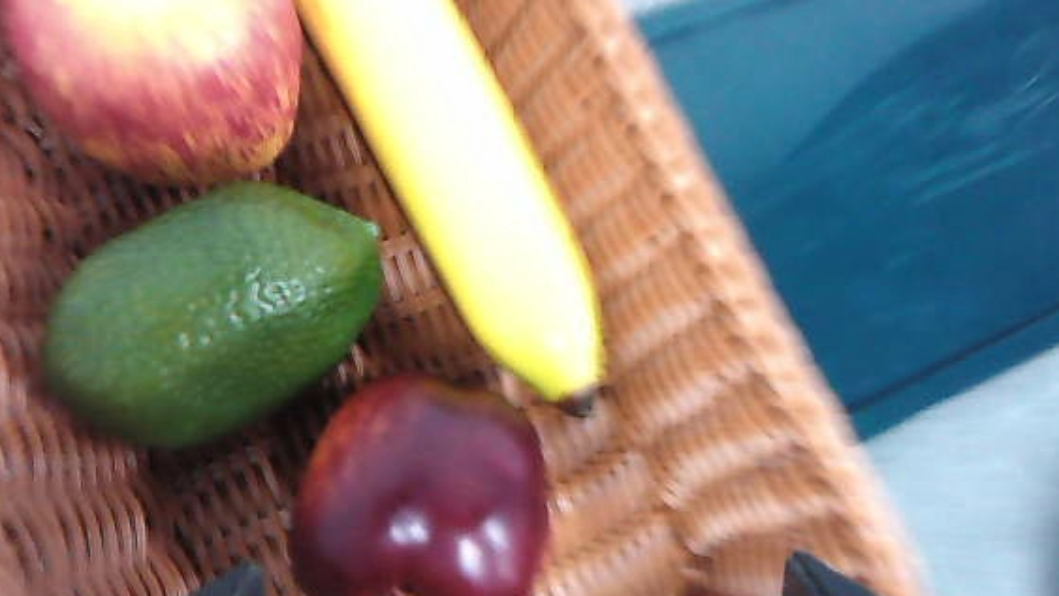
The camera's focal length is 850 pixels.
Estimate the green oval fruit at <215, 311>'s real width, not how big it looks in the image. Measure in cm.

5.3 centimetres

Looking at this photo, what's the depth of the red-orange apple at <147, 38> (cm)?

19.6 centimetres

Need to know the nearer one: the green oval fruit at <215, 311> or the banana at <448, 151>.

the green oval fruit

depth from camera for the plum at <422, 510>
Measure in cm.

19.0 centimetres

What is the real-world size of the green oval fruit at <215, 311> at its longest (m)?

0.087 metres

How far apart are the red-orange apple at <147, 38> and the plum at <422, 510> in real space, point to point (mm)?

125 millimetres

